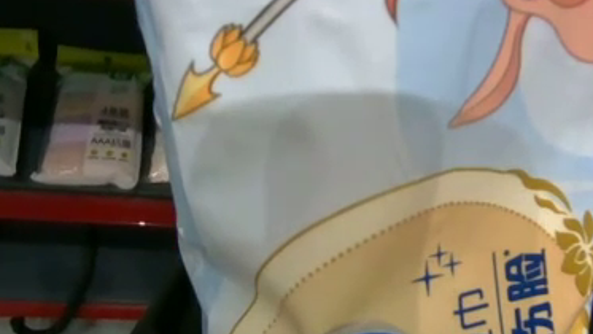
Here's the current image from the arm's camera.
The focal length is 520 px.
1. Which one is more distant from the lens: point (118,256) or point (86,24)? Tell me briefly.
That would be point (118,256).
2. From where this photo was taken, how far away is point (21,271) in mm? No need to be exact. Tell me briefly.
The camera is 1028 millimetres from point (21,271).
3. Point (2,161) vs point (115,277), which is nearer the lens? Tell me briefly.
Point (2,161) is nearer.
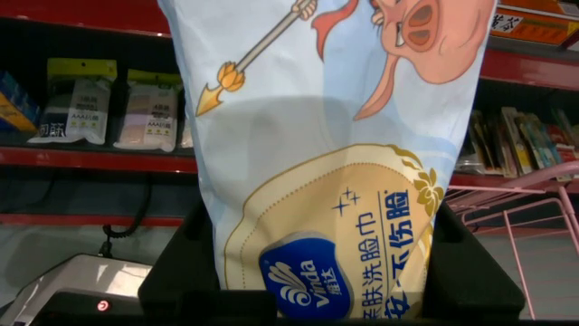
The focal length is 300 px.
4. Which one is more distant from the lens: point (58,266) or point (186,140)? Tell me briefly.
That would be point (58,266).
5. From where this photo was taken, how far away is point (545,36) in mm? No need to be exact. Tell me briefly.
The camera is 426 millimetres from point (545,36).
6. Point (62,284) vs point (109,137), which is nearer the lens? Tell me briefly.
Point (109,137) is nearer.
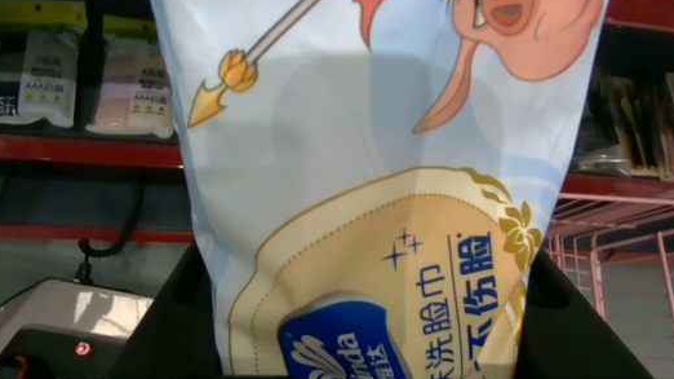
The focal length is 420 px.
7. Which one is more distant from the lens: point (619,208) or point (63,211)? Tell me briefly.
That would be point (63,211).
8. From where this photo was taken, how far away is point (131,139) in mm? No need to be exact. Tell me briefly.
The camera is 656 millimetres from point (131,139).
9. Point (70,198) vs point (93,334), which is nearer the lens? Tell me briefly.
Point (93,334) is nearer.
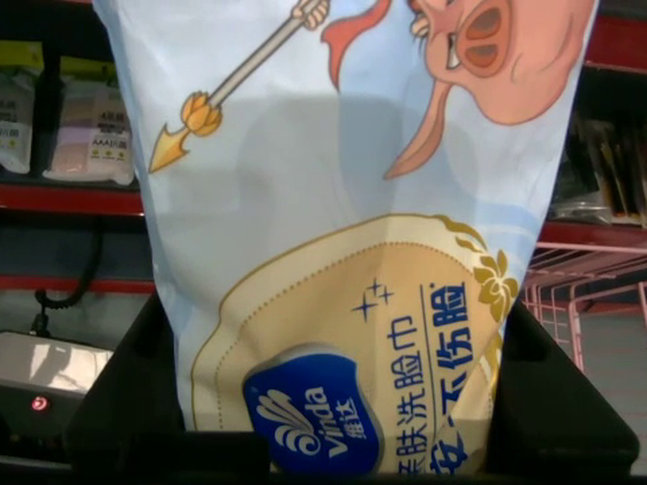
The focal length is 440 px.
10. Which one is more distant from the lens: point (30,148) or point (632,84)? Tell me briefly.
That would be point (632,84).
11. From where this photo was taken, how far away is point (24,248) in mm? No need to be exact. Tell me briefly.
The camera is 953 millimetres from point (24,248).
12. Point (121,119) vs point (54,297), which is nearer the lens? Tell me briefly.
Point (121,119) is nearer.
